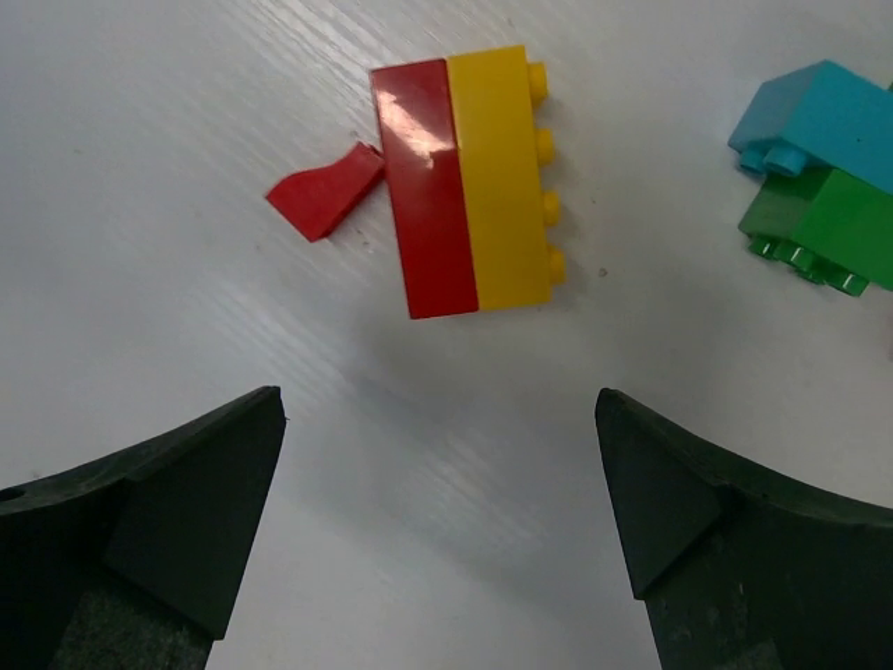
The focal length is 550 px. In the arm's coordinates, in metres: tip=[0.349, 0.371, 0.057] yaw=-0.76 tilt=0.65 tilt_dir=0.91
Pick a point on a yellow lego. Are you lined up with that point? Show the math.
Yellow lego: pixel (497, 90)
Going straight down, the gripper lands at: (449, 365)
Gap right in the picture ~ 0.015 m
Gap up in the picture ~ 0.079 m
Picture right, in the arm's axes = (cos(yaw), sin(yaw)) = (cos(-0.76), sin(-0.76)) = (0.725, -0.689)
Picture up, in the arm's axes = (-sin(yaw), cos(yaw)) = (0.689, 0.725)
Move = gap right * picture right + gap up * picture up = 0.015 * (0.725, -0.689) + 0.079 * (0.689, 0.725) = (0.065, 0.047) m
Goal = tip + move = (0.349, 0.371) + (0.065, 0.047) = (0.414, 0.418) m
Distance to move = sqrt(0.065**2 + 0.047**2) = 0.080 m
Lined up (within 0.02 m)? 0.080 >= 0.02, so no
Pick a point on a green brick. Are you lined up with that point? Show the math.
Green brick: pixel (823, 222)
Going straight down, the gripper lands at: (449, 365)
Gap right in the picture ~ 0.096 m
Gap up in the picture ~ 0.048 m
Picture right, in the arm's axes = (cos(yaw), sin(yaw)) = (cos(-0.76), sin(-0.76)) = (0.725, -0.689)
Picture up, in the arm's axes = (-sin(yaw), cos(yaw)) = (0.689, 0.725)
Move = gap right * picture right + gap up * picture up = 0.096 * (0.725, -0.689) + 0.048 * (0.689, 0.725) = (0.103, -0.031) m
Goal = tip + move = (0.349, 0.371) + (0.103, -0.031) = (0.452, 0.340) m
Distance to move = sqrt(0.103**2 + (-0.031)**2) = 0.108 m
Lined up (within 0.02 m)? 0.108 >= 0.02, so no
